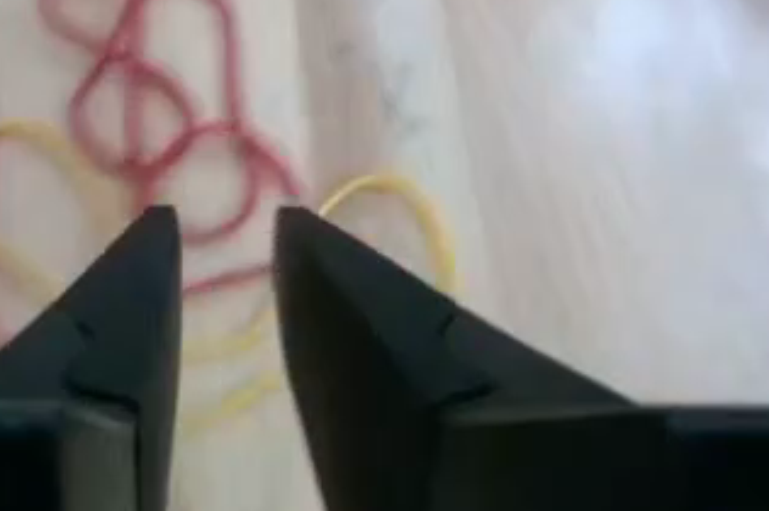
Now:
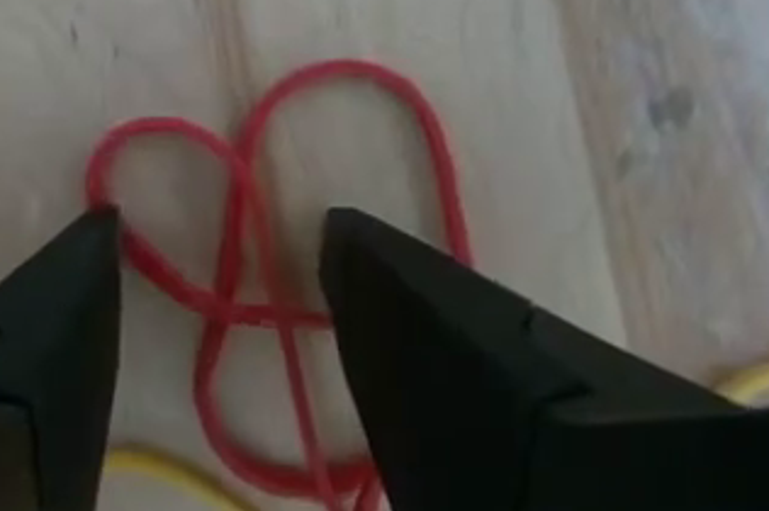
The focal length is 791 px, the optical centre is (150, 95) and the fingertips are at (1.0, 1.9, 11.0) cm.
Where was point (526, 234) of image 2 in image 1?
[266, 84]
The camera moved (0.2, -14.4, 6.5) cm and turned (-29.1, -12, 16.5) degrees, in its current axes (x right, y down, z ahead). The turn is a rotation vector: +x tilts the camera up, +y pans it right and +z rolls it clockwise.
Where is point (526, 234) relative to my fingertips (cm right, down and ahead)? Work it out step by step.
In image 1: (266, 84)
Lens distortion: small
Without the rotation = (266, 84) rotated by (29.1, 12, -16.5) degrees = (403, -442)
Parallax in y = -442 - 234 = -676 px
Pixels from centre = -442 - 95 = -537 px
Depth = (focal length × move down - pixels from centre × move ahead) / parallax = (791 × (-14.4) - (-537) × 6.5) / (-676) = (-11390.4 - (-3490.5)) / (-676) = -7899.9 / (-676) = 11.7 cm
Right of the camera = (x - centre x) × depth / focal length = (526 - 150) × 11.7 / 791 = 5.6 cm
Down from the camera = (y - centre y) × depth / focal length = (234 - 95) × 11.7 / 791 = 2.1 cm
From the fingertips = (right, down, depth) - fingertips = (5.6, 2.1, 11.7) - (1.0, 1.9, 11.0) = (4.6, 0.2, 0.7) cm
Would closing now pinch that exact spot? maybe
